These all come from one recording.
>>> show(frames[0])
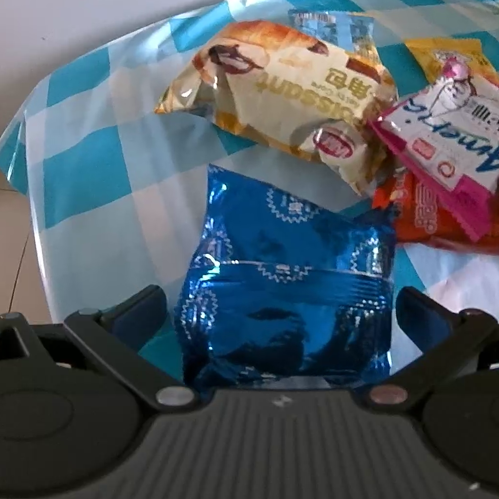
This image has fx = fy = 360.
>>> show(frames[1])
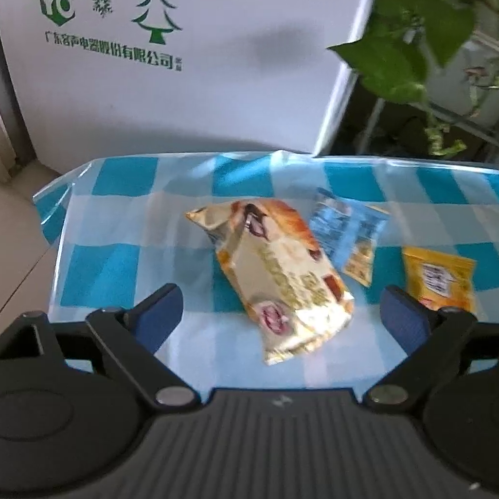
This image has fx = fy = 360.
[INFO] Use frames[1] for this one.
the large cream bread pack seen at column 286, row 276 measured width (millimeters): 61
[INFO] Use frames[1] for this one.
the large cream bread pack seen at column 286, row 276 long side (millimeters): 108
